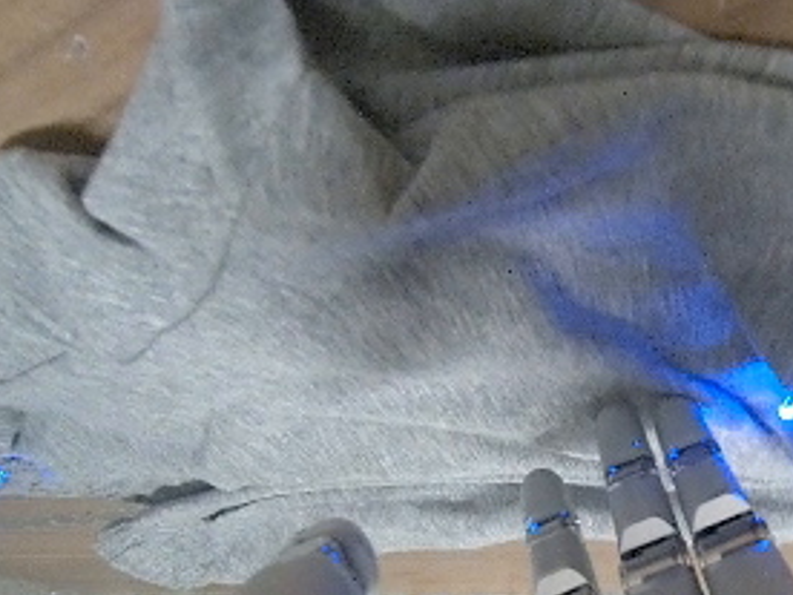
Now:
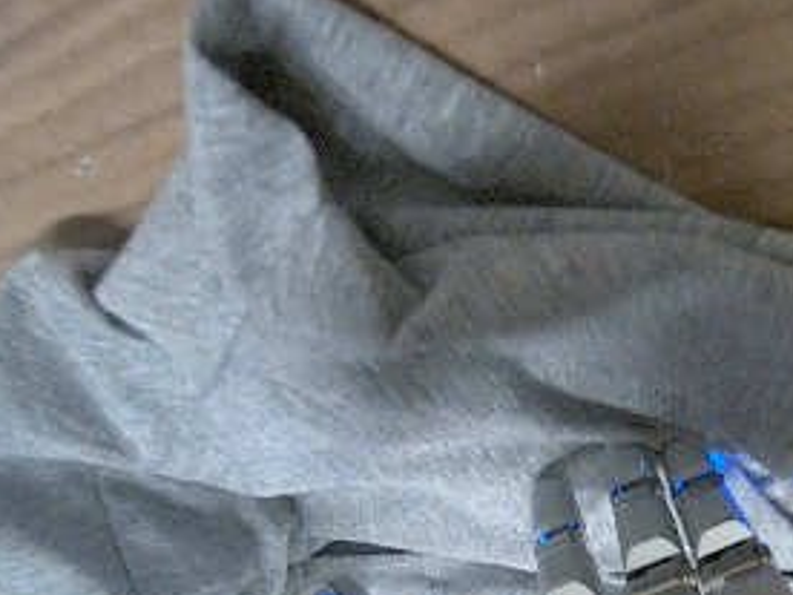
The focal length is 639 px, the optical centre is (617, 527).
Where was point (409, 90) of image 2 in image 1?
out of view
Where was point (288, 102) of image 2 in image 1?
out of view
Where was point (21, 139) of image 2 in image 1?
[3, 20]
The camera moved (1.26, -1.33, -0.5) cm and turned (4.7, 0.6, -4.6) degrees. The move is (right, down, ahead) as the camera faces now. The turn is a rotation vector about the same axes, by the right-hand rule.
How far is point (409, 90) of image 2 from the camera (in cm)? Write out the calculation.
Match in image 1: out of view, so can't triangulate
Estimated depth: about 10.6 cm
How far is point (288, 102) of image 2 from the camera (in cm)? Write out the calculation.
Match in image 1: out of view, so can't triangulate
Estimated depth: about 11.1 cm
